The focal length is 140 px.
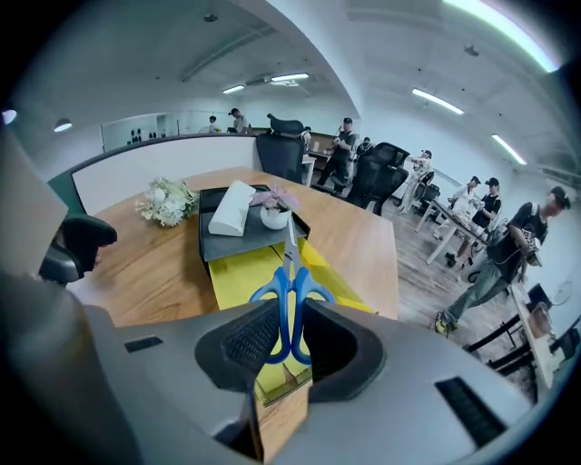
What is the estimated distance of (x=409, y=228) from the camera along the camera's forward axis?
7.653 ft

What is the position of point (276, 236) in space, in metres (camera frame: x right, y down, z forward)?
(-0.029, 0.008, 0.256)

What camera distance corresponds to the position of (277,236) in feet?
0.841

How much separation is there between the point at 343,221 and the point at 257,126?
570.4 centimetres

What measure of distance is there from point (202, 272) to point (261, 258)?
0.121 metres

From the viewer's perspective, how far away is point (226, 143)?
2.340ft

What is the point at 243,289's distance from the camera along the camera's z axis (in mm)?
220

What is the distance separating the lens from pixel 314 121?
143.41 inches

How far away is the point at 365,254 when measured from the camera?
0.347 meters

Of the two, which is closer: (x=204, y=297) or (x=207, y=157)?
(x=204, y=297)

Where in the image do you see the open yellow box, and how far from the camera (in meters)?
[241,272], 0.245 meters

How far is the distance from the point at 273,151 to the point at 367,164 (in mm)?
743

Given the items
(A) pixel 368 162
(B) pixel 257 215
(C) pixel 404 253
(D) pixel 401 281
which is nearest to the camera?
(B) pixel 257 215

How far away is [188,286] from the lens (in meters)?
0.204

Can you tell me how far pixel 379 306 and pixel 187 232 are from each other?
47.3 centimetres

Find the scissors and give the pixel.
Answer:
(291,295)

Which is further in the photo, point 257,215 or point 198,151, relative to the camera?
point 198,151

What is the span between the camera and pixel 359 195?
45.53 inches

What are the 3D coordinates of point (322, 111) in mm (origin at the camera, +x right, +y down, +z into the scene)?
(950, -3720, 3356)
